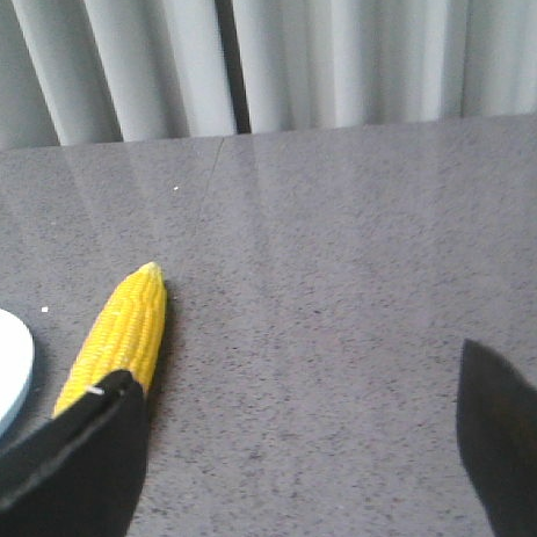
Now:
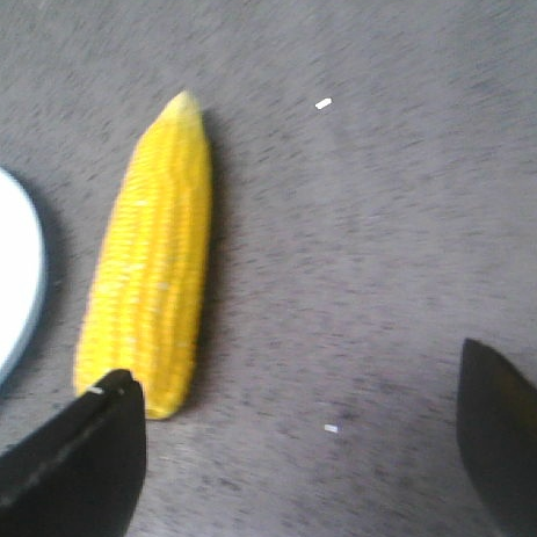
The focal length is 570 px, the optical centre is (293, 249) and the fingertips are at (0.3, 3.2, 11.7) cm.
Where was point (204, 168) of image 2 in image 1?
[162, 302]
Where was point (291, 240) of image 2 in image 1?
[221, 352]
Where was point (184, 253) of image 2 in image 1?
[143, 345]
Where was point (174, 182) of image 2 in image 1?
[141, 303]
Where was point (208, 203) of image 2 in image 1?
[162, 325]
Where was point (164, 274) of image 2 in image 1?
[127, 353]
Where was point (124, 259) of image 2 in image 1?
[100, 343]
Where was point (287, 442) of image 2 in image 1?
[207, 478]
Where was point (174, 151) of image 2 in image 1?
[143, 287]
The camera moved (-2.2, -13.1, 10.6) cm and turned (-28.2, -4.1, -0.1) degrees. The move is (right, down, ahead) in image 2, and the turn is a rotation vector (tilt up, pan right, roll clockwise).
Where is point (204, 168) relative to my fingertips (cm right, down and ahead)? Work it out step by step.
In image 1: (162, 302)
Lens distortion: small
With the camera's turn undone = (162, 302) rotated by (28.2, 4.1, 0.1) degrees = (197, 9)
Parallax in y = 9 - 168 = -159 px
Pixels from centre = 9 - 249 = -240 px
Depth = (focal length * move down - pixels from centre * move ahead) / parallax = (570 * (-13.1) - (-240) * 10.6) / (-159) = (-7467 - (-2544)) / (-159) = -4923 / (-159) = 31.0 cm
Right of the camera = (x - centre x) * depth / focal length = (204 - 293) * 31.0 / 570 = -4.8 cm
Down from the camera = (y - centre y) * depth / focal length = (168 - 249) * 31.0 / 570 = -4.4 cm
Offset = (right, down, depth) - fingertips = (-4.8, -4.4, 31.0) - (0.3, 3.2, 11.7) = (-5.1, -7.6, 19.3) cm
Between the fingers? no
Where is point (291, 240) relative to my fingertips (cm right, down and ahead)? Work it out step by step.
In image 1: (221, 352)
Lens distortion: small
With the camera's turn undone = (221, 352) rotated by (28.2, 4.1, 0.1) degrees = (261, 64)
Parallax in y = 64 - 240 = -176 px
Pixels from centre = 64 - 249 = -185 px
Depth = (focal length * move down - pixels from centre * move ahead) / parallax = (570 * (-13.1) - (-185) * 10.6) / (-176) = (-7467 - (-1961)) / (-176) = -5506 / (-176) = 31.3 cm
Right of the camera = (x - centre x) * depth / focal length = (291 - 293) * 31.3 / 570 = -0.1 cm
Down from the camera = (y - centre y) * depth / focal length = (240 - 249) * 31.3 / 570 = -0.5 cm
Offset = (right, down, depth) - fingertips = (-0.1, -0.5, 31.3) - (0.3, 3.2, 11.7) = (-0.4, -3.7, 19.6) cm
Between the fingers? no
